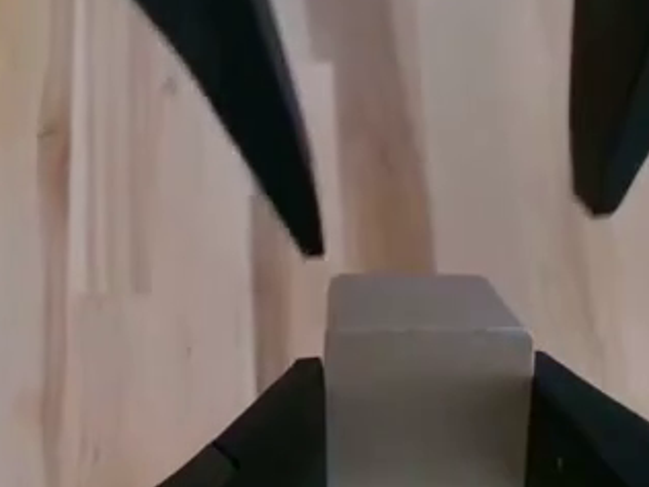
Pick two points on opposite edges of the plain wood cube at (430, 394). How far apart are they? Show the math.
Physical size ≈ 2.9 cm
Edges: (327, 394), (530, 394)
Size in the image = 530 − 327 = 203 px
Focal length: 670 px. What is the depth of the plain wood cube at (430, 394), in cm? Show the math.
Distance = focal length × physical size ÷ size in the image = 670 × 2.9 ÷ 203 = 9.6 cm
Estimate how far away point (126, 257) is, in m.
0.321
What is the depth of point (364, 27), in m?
0.344
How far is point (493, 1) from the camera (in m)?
0.348
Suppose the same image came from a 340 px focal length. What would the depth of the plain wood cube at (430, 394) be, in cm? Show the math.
Distance = focal length × physical size ÷ size in the image = 340 × 2.9 ÷ 203 = 4.9 cm
